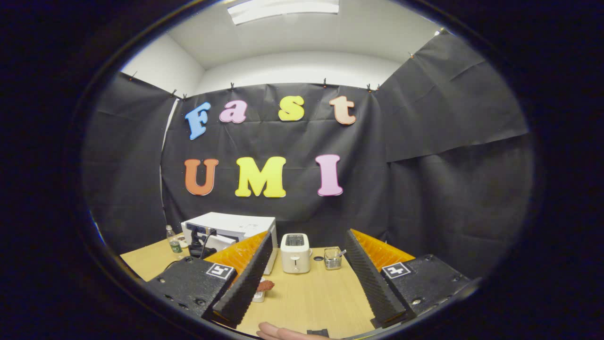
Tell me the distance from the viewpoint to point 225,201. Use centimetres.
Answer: ~97.1 centimetres.
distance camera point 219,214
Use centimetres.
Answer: ~83.6 centimetres.
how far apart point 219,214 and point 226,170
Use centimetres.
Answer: ~35.7 centimetres.
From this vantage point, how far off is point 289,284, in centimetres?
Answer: ~47.1 centimetres.
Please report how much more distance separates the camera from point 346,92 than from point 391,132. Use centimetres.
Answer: ~18.4 centimetres.
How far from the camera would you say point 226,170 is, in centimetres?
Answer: ~99.5 centimetres.
